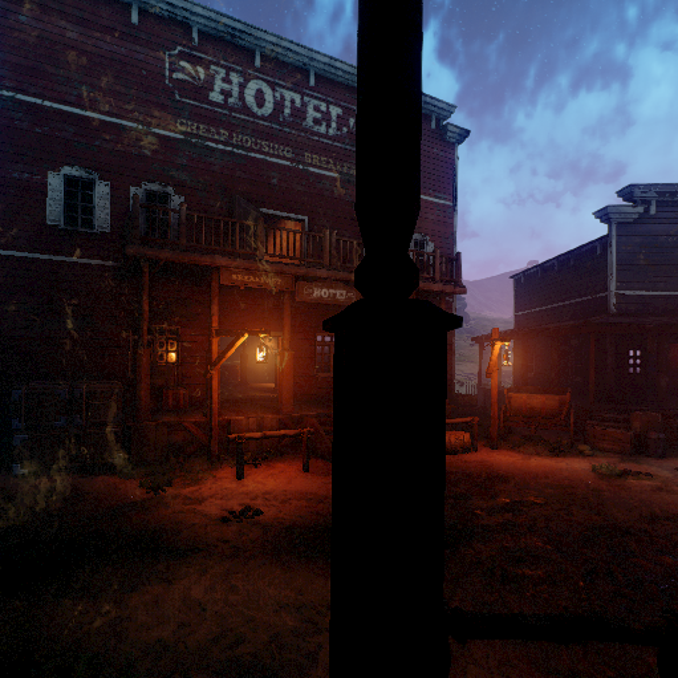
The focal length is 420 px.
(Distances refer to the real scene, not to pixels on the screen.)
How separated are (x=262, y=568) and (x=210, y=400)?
5.05 metres

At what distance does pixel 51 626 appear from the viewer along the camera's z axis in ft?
11.7

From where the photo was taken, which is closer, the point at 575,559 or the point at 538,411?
the point at 575,559

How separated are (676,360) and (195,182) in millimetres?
20994

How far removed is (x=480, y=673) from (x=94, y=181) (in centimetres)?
1319

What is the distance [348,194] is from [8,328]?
11445mm

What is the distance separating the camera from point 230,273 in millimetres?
10015

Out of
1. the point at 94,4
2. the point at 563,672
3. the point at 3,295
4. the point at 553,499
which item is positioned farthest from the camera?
the point at 94,4

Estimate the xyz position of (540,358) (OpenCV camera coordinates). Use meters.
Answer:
(9.74, 1.02, 21.47)

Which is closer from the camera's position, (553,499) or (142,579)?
(142,579)

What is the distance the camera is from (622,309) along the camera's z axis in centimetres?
1656

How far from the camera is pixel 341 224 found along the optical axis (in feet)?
51.1

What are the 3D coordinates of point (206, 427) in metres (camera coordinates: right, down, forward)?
(-3.28, 2.19, 10.12)

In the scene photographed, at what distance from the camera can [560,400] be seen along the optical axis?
12.3 metres

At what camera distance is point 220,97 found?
43.8 feet

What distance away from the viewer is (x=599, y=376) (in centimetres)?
1702

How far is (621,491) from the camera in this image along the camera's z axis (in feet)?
28.0

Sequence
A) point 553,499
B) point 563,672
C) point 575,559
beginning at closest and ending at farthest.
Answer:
point 563,672 → point 575,559 → point 553,499

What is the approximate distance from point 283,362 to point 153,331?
4213 mm

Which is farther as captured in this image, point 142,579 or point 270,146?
point 270,146

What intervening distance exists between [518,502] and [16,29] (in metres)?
15.9

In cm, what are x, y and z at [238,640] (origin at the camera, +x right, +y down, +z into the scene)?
(-89, 265, 357)

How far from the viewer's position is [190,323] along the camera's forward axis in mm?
12583
